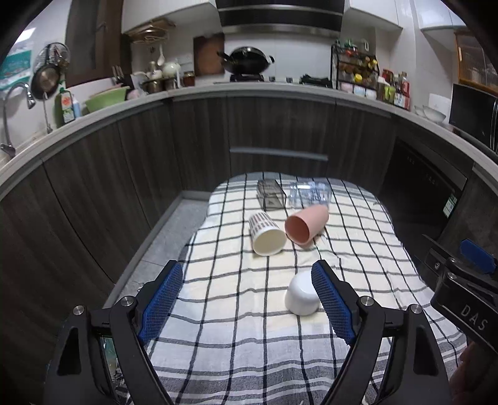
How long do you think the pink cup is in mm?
119
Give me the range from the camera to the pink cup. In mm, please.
428
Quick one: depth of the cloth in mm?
254
